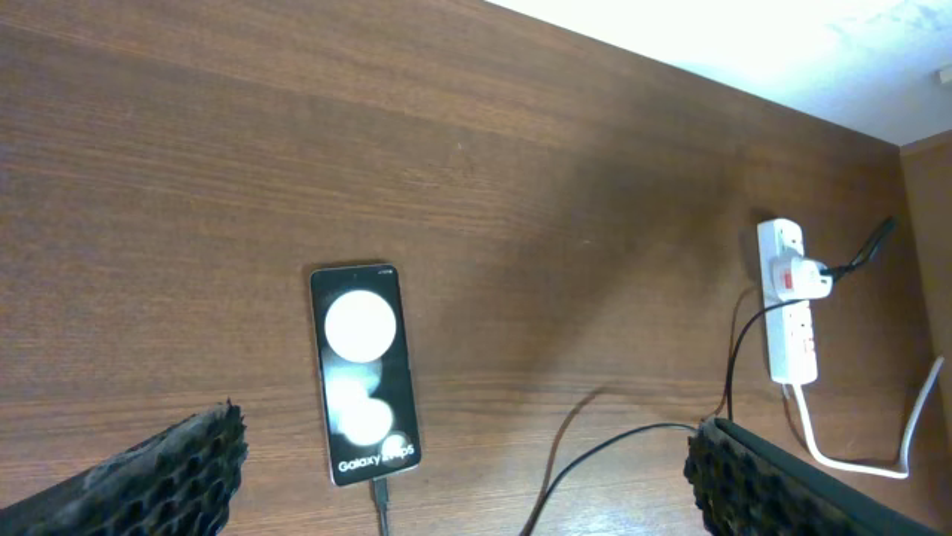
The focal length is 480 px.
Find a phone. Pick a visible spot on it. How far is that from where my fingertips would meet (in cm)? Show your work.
Where the fingertips would meet: at (471, 440), depth ≈ 9.5 cm
Phone: at (354, 291), depth ≈ 39.0 cm
Ahead = object depth − fingertip depth = 39.0 − 9.5 = 29.5 cm
Right of the fingertips ≈ -9.7 cm
Down from the fingertips ≈ -1.6 cm
Straight-line distance = √(ahead² + right² + down²) = √(29.5² + (-9.7)² + (-1.6)²) = 31.1 cm
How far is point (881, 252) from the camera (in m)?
0.77
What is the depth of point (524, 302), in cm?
46.5
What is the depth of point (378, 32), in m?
0.45
